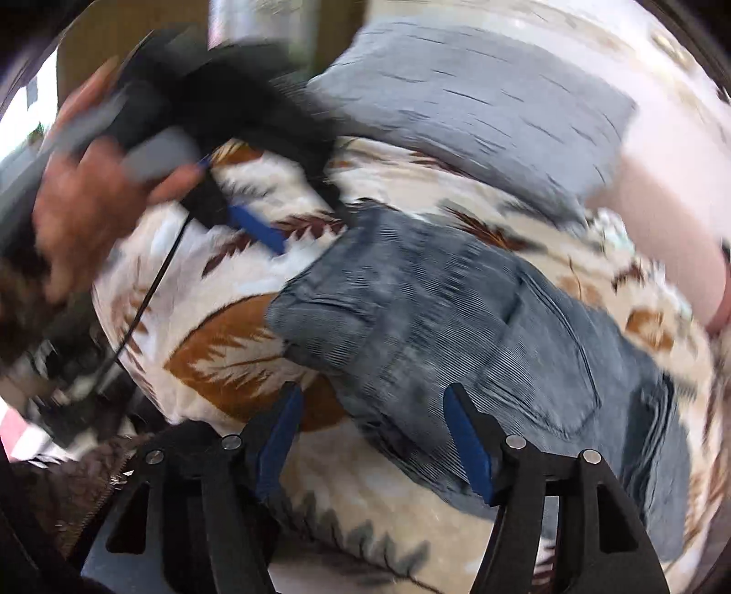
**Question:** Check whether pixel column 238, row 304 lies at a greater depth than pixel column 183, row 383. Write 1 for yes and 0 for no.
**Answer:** 1

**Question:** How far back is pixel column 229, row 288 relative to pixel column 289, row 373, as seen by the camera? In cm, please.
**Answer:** 3.4 cm

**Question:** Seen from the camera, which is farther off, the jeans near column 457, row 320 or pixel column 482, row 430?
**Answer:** the jeans near column 457, row 320

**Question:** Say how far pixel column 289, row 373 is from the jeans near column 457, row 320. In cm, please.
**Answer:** 11.6 cm

